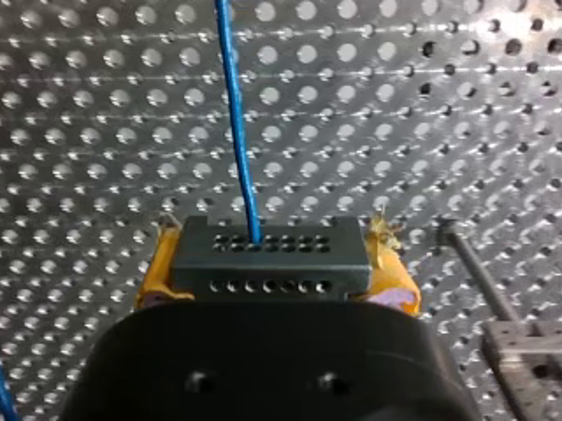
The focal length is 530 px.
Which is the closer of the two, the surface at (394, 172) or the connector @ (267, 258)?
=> The connector @ (267, 258).
